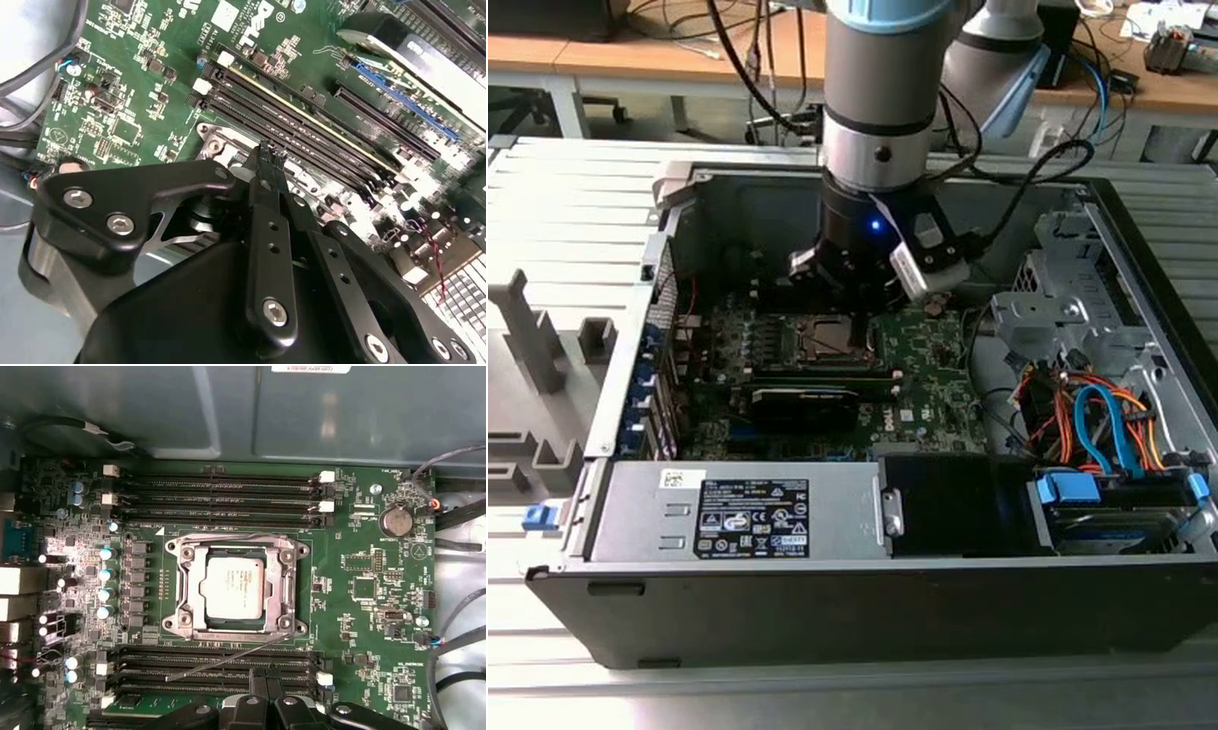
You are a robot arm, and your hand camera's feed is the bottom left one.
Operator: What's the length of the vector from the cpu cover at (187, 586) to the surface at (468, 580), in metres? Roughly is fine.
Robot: They're about 0.21 m apart.
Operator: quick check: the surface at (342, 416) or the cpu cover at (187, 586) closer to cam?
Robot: That would be the surface at (342, 416).
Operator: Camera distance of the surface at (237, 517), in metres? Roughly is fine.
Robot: It's about 0.22 m away.
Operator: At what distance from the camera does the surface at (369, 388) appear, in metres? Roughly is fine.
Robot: The camera is 0.13 m from the surface at (369, 388).
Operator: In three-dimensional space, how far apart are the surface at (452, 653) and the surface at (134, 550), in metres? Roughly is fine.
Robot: About 0.25 m apart.
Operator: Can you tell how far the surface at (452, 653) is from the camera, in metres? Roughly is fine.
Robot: Around 0.23 m.
